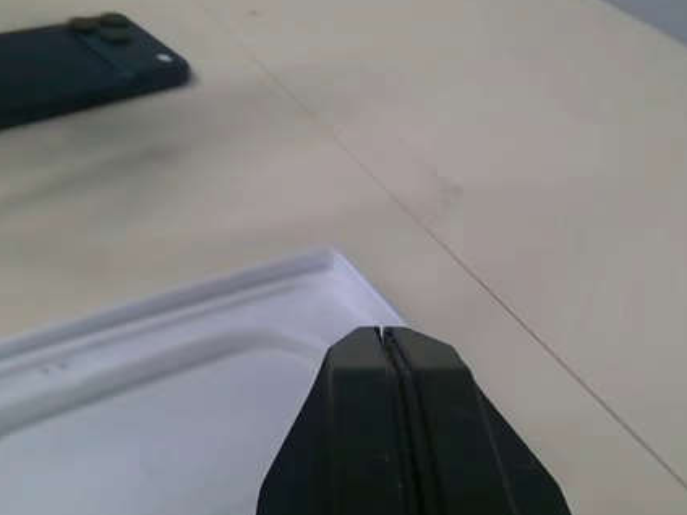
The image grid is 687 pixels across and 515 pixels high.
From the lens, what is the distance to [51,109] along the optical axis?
308 millimetres

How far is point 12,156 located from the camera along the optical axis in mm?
285

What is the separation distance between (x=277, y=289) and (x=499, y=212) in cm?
13.3

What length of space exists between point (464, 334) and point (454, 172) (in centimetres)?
12.1

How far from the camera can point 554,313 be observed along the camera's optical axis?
27.3 cm

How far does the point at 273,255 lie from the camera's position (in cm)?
26.4

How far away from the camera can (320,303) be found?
0.810 ft

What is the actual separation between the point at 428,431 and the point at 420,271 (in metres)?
0.213

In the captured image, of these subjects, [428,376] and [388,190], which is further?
[388,190]

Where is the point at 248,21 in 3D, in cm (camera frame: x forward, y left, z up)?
(44.5, 6.4, 16.0)

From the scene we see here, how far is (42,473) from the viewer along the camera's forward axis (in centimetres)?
17.2

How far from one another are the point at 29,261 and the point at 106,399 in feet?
0.239

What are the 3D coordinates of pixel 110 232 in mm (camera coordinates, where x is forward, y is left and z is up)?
(256, 93, 10)

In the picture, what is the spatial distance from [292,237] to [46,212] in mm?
101

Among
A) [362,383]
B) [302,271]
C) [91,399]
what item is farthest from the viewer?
[302,271]

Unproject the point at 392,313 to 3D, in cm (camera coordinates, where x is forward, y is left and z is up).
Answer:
(23.9, -1.8, -2.1)

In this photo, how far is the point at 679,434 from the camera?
0.234 m

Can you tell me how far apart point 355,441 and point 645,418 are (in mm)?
209

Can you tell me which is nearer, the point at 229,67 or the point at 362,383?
the point at 362,383

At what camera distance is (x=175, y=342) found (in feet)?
0.719

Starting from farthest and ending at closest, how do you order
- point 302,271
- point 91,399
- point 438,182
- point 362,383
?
point 438,182, point 302,271, point 91,399, point 362,383

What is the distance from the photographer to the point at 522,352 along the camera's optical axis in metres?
0.251
